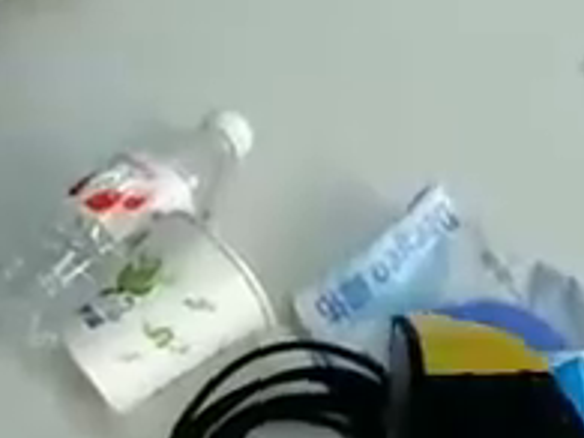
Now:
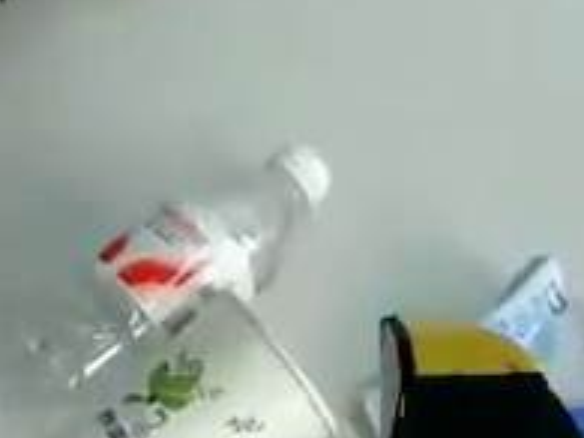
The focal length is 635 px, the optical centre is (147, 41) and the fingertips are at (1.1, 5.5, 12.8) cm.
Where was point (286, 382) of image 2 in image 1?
[230, 270]
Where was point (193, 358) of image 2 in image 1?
[152, 256]
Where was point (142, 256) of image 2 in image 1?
[104, 188]
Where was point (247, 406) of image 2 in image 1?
[199, 289]
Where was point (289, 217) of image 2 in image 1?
[220, 167]
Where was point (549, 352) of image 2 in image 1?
[445, 261]
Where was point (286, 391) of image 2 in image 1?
[231, 277]
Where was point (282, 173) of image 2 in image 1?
[215, 131]
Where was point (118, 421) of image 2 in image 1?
[94, 310]
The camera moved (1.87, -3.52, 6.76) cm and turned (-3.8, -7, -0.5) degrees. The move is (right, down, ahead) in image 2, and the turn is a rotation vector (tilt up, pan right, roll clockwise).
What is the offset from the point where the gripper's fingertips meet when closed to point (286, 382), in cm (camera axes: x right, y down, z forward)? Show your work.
In image 1: (230, 270)
Lens distortion: too large to triangulate
Depth ≈ 18.7 cm
Right of the camera ≈ 4.6 cm
Down from the camera ≈ 11.4 cm
Offset = (right, down, depth) − fingertips = (4.6, 11.4, 18.7) − (1.1, 5.5, 12.8) = (3.5, 5.9, 5.9) cm
Between the fingers? no
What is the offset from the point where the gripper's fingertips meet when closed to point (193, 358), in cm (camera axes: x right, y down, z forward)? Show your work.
In image 1: (152, 256)
Lens distortion: too large to triangulate
Depth ≈ 20.4 cm
Right of the camera ≈ 1.6 cm
Down from the camera ≈ 11.2 cm
Offset = (right, down, depth) − fingertips = (1.6, 11.2, 20.4) − (1.1, 5.5, 12.8) = (0.5, 5.7, 7.6) cm
Between the fingers? no
